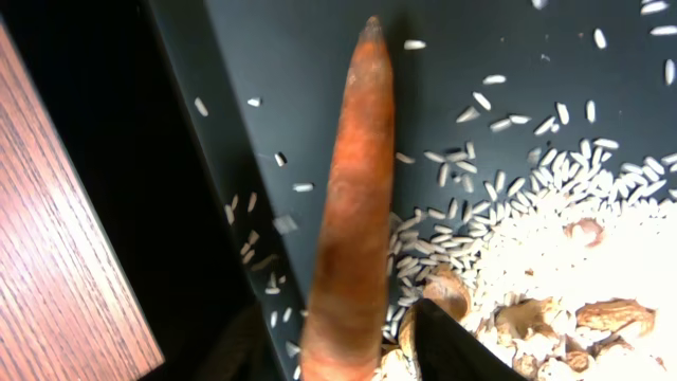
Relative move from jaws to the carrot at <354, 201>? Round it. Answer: Roughly 1 centimeter right, 3 centimeters up and 2 centimeters forward.
